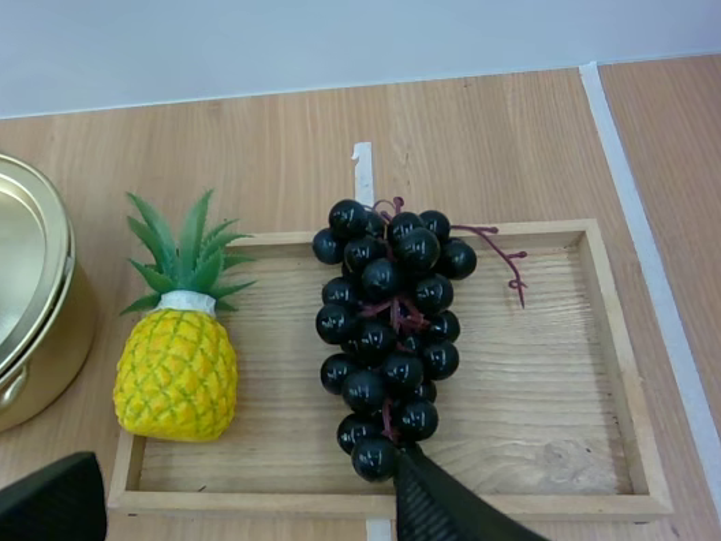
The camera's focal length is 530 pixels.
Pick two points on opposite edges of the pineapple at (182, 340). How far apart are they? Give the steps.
True size ≈ 12.4 cm
Endpoints: (175, 439), (192, 207)
Apparent size = sqrt((192 - 175)^2 + (439 - 207)^2) = 233 px
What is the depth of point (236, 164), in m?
0.38
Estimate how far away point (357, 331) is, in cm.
25.9
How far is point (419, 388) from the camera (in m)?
0.26
